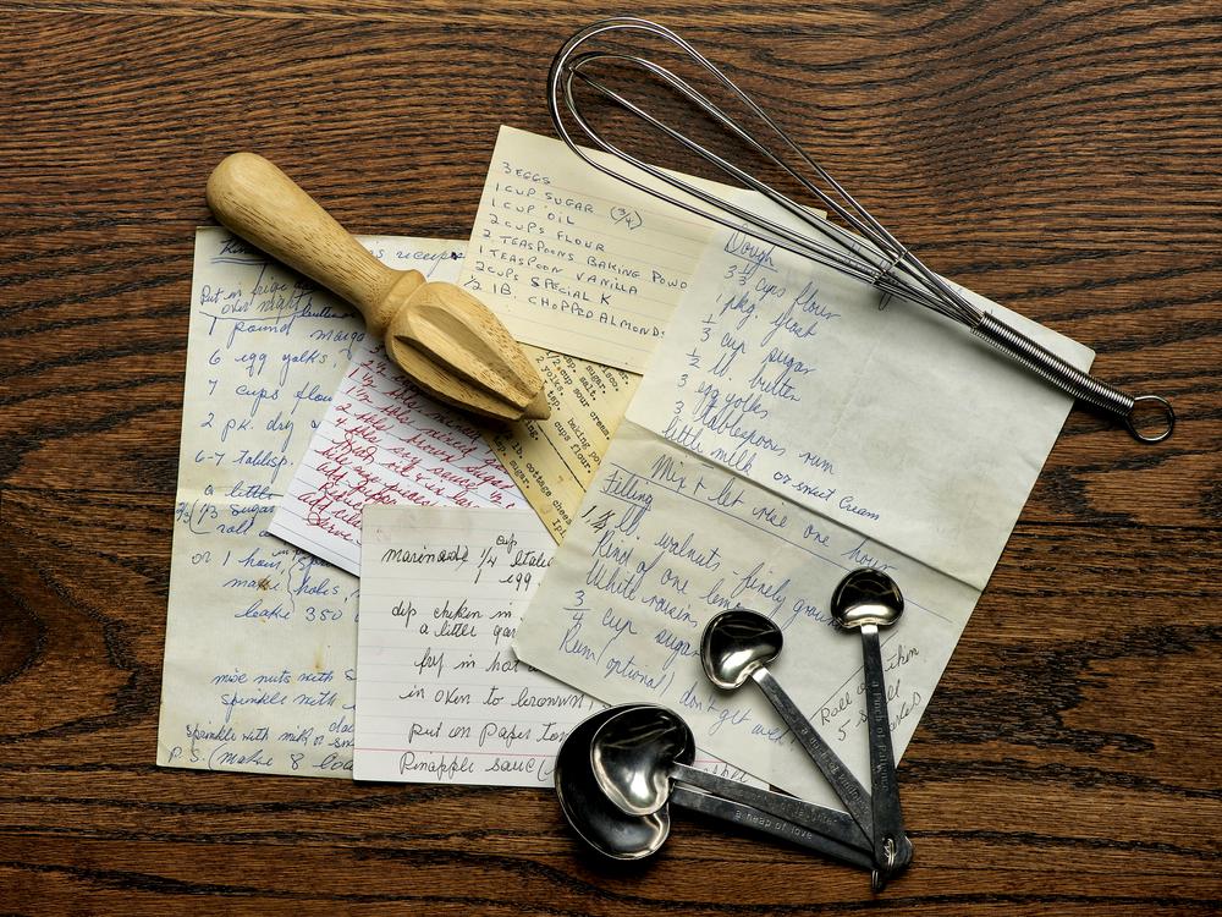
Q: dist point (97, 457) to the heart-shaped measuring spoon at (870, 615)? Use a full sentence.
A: The estimated distance from the heart-shaped measuring spoon at (870, 615) to point (97, 457) is 30.0 cm.
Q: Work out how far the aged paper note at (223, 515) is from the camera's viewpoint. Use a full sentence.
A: Along the camera's viewing axis, the aged paper note at (223, 515) is 48.9 cm out.
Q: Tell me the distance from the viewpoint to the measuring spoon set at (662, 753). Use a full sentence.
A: The measuring spoon set at (662, 753) sits 48.2 cm from the camera.
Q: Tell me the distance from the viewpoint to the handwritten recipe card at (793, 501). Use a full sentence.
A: The distance from the camera to the handwritten recipe card at (793, 501) is 48.9 cm.
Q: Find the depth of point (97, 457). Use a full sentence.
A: Point (97, 457) has a depth from the camera of 49.0 cm.
